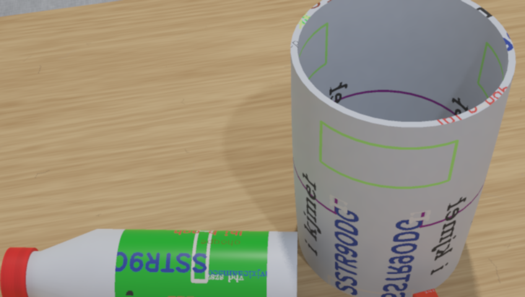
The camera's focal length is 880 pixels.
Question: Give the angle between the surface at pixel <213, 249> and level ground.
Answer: around 1 deg

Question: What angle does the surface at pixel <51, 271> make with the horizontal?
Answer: around 35 deg

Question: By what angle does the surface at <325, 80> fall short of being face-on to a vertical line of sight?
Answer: around 89 deg

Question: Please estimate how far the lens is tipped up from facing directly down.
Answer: around 43 deg

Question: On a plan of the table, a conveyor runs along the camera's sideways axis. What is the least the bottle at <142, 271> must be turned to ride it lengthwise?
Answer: around 2 deg

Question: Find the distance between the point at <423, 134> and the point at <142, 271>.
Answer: around 16.0 cm

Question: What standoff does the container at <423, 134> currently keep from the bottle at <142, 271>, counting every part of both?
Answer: around 0.6 cm

